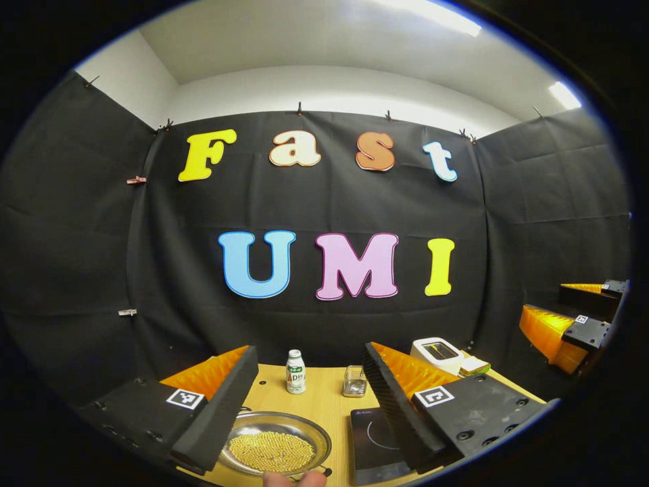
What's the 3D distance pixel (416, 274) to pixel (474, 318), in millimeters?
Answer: 509 mm
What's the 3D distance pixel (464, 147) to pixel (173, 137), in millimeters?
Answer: 1735 mm
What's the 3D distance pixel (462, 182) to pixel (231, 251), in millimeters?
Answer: 1247 mm
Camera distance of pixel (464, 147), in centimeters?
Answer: 102.6 cm
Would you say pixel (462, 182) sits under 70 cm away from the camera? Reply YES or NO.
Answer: NO
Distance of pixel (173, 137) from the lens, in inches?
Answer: 33.9 in
